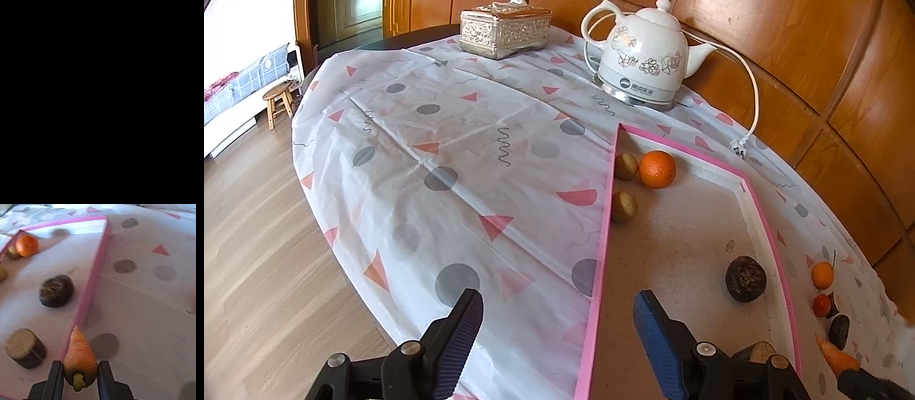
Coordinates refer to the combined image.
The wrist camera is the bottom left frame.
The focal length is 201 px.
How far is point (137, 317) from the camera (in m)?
0.208
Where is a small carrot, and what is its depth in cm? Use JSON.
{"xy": [80, 358], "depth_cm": 10.5}
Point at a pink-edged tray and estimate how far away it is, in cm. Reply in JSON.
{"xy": [89, 285], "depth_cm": 22.1}
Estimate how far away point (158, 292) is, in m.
0.221
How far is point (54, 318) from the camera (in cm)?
23.2
